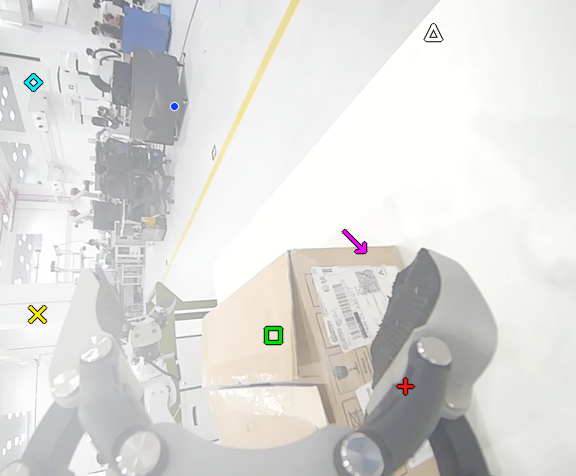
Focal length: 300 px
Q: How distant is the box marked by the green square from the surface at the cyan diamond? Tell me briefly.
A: They're about 762 centimeters apart.
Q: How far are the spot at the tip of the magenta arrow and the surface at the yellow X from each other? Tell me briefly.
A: It's about 674 centimeters.
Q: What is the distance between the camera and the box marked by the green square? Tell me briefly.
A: Roughly 32 centimeters.
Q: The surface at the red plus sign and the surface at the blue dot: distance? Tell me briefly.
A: Roughly 399 centimeters in a straight line.
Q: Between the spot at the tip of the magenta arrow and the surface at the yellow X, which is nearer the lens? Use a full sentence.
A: That's the spot at the tip of the magenta arrow.
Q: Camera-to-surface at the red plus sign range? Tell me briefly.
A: Estimated at 7 centimeters.
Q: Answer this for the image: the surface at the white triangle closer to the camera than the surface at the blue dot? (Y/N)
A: Y
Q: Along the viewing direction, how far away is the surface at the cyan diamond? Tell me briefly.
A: 518 centimeters or so.
